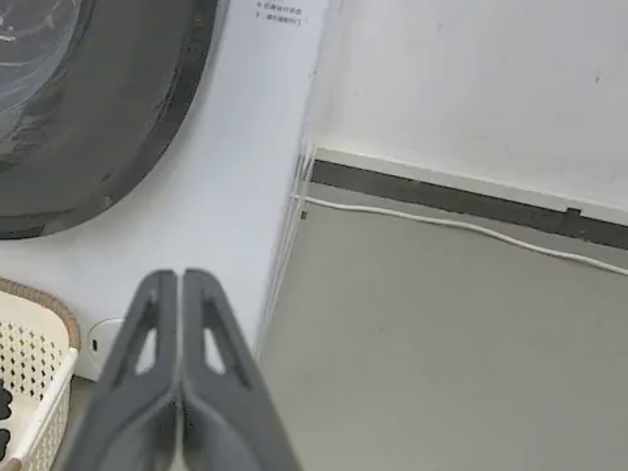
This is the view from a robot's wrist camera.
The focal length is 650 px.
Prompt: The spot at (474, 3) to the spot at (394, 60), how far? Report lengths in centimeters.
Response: Around 12.3 centimeters

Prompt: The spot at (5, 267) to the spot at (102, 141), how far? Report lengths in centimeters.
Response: Around 23.3 centimeters

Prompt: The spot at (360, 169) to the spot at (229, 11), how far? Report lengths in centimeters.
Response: Around 67.9 centimeters

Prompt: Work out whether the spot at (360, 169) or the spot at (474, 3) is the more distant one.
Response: The spot at (360, 169)

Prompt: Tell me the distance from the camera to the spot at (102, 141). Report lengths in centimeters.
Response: Around 43.0 centimeters

